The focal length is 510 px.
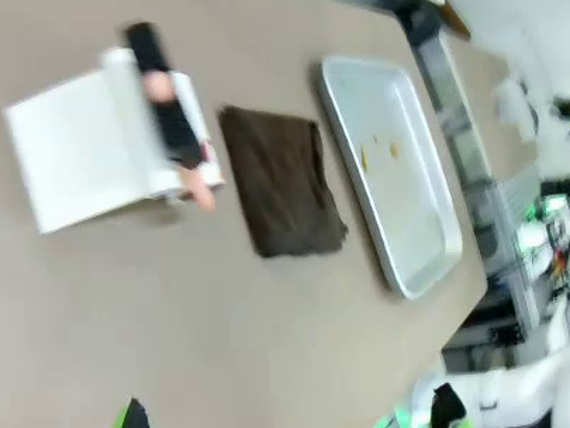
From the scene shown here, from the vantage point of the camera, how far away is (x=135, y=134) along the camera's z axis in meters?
0.34

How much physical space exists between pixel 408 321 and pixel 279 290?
28.6cm

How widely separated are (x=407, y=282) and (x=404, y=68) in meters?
0.46

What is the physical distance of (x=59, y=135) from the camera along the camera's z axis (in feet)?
1.15

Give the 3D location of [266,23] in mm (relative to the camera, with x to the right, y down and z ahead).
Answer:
(-22, -256, 654)

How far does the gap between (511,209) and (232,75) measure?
178.5cm

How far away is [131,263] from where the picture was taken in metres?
0.41

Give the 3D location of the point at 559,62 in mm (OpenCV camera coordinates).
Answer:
(1998, -1111, 3234)

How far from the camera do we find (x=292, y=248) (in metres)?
0.55

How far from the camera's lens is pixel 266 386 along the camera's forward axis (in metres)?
0.48

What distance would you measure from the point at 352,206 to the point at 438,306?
26.9 cm

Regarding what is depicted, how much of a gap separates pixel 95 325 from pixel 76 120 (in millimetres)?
156

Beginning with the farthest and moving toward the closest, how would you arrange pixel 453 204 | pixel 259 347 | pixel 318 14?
pixel 453 204
pixel 318 14
pixel 259 347

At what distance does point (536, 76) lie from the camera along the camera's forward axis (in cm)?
336.9

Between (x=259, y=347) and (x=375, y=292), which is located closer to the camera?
(x=259, y=347)

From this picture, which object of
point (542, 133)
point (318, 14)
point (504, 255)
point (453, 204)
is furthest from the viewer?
point (542, 133)

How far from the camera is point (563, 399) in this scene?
2.453 feet

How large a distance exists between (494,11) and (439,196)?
10.562 feet

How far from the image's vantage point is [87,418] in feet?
1.10

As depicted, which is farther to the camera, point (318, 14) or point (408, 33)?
point (408, 33)

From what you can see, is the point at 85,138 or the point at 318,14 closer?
the point at 85,138

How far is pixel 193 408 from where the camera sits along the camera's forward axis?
1.350ft

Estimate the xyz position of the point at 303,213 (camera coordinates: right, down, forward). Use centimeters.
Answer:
(2.1, -0.1, 57.8)
